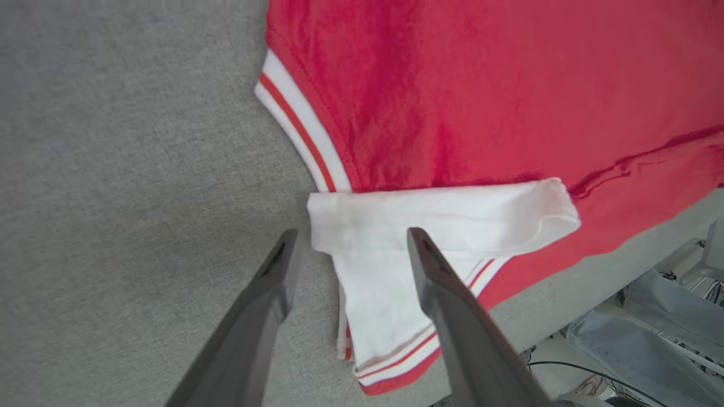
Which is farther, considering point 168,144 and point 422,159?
point 422,159

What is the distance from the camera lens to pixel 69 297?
109 mm

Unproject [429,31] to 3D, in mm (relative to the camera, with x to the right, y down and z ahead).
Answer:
(30, -84, 125)

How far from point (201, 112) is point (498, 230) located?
0.162m

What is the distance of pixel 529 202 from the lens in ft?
0.531

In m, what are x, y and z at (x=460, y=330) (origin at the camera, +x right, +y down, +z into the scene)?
(0.024, 0.028, 0.068)

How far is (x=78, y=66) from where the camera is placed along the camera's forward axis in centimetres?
9.3

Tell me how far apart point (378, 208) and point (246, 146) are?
0.216 feet

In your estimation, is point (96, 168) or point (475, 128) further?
point (475, 128)

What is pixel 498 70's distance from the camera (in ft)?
0.473

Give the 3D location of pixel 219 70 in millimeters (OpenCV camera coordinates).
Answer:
(-57, -58, 109)

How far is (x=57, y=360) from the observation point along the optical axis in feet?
0.370

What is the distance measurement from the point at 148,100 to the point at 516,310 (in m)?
0.279

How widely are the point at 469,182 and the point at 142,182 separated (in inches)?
6.16

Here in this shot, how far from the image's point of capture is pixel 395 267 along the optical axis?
0.491 feet

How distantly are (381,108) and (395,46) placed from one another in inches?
1.07

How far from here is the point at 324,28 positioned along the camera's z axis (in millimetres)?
113

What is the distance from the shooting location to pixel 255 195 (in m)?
0.126

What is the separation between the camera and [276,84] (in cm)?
11.3

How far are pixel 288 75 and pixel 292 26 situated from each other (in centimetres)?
1.9
